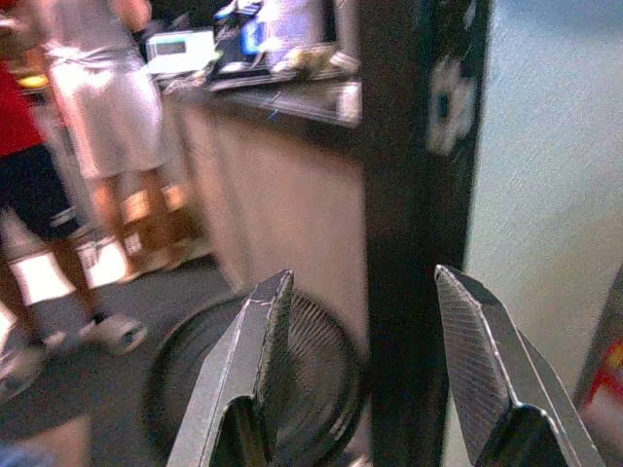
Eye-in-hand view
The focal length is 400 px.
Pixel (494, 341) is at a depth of 7.5 cm.
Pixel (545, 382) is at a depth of 6.8 cm.
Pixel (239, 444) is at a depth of 6.8 cm.
